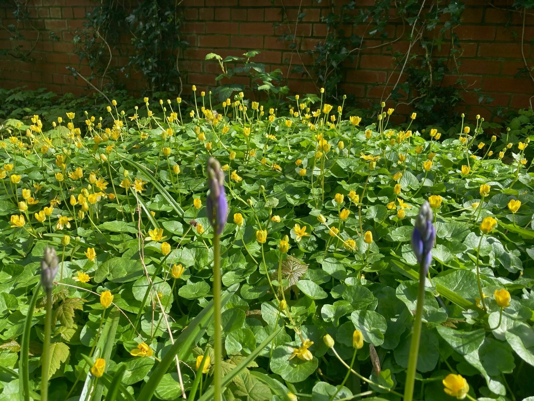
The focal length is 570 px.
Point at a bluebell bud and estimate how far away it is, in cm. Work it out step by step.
Location: (216, 196)
Endpoints: (213, 157), (218, 233)
Span in pixels = √((218 - 213)² + (233 - 157)²) = 76 px
Real span ≈ 4.6 cm
Depth = focal length × real span / span in pixels = 570 × 4.6 / 76 = 34.5 cm
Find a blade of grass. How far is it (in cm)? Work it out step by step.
Location: (155, 184)
Endpoints: (117, 153), (183, 215)
Span in pixels = √((183 - 117)² + (215 - 153)²) = 91 px
Real span ≈ 12.1 cm
Depth = focal length × real span / span in pixels = 570 × 12.1 / 91 = 75.8 cm
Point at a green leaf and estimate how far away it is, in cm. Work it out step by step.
Location: (291, 366)
Endpoints: (271, 358), (312, 372)
Span in pixels = √((312 - 271)² + (372 - 358)²) = 43 px
Real span ≈ 4.0 cm
Depth = focal length × real span / span in pixels = 570 × 4.0 / 43 = 53.0 cm
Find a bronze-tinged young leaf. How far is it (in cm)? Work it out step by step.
Location: (291, 270)
Endpoints: (271, 279), (301, 262)
Span in pixels = √((301 - 271)² + (279 - 262)²) = 34 px
Real span ≈ 3.8 cm
Depth = focal length × real span / span in pixels = 570 × 3.8 / 34 = 63.7 cm
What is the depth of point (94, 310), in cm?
60.0
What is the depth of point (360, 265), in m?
0.619
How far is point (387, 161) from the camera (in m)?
0.890
